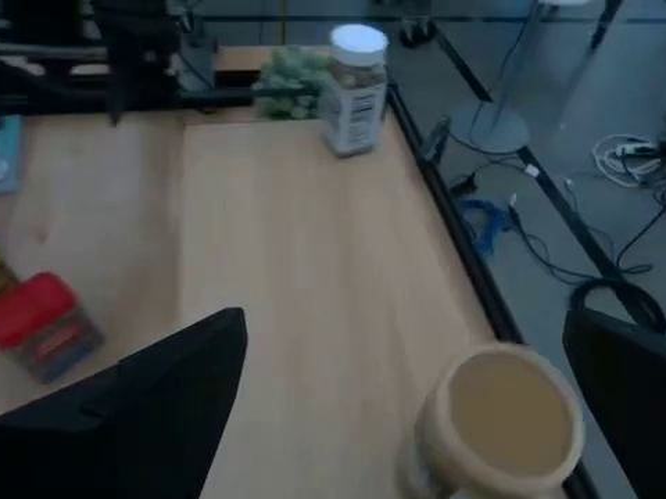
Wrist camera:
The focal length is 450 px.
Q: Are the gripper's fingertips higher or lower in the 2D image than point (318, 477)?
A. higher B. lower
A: A
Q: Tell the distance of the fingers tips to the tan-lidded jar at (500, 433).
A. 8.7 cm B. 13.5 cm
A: A
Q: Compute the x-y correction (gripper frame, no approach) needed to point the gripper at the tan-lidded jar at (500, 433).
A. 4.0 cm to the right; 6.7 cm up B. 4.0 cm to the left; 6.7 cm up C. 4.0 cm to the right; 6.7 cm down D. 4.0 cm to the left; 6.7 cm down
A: C
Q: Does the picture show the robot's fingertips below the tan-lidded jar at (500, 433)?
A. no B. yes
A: A
